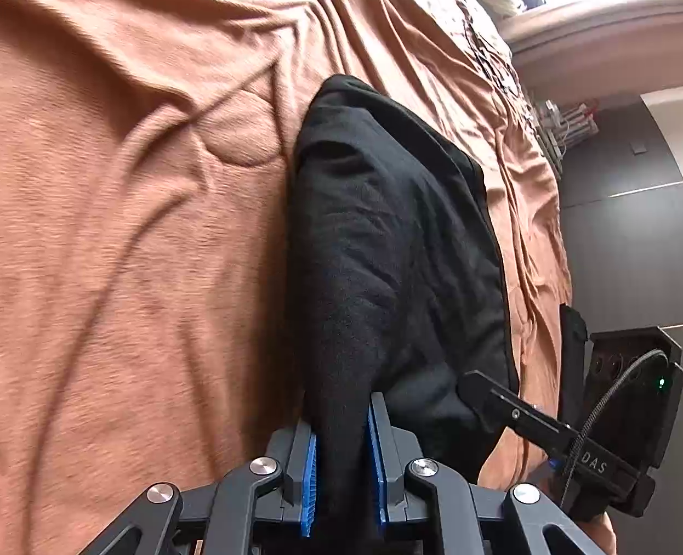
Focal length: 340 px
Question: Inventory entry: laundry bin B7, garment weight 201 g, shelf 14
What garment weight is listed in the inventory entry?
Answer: 201 g

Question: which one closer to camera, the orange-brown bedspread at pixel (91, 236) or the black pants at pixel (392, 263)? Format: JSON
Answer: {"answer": "orange-brown bedspread"}

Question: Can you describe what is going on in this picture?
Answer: A gripper with two jaws is holding one end of a black piece of clothing that lies on a wrinkled orange-brown cloth. At the right, another gripper arm marked "DAS" is also by the garment. A dark floor shows beyond the cloth.

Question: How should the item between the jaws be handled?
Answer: Keep a firm but gentle grip on it and move it slowly so the soft fabric doesn't bunch up or slip.

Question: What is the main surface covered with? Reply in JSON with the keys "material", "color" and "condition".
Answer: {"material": "fabric", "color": "orange-brown", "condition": "wrinkled"}

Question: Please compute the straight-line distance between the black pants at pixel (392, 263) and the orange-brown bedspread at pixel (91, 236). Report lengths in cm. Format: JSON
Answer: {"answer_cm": 11.5}

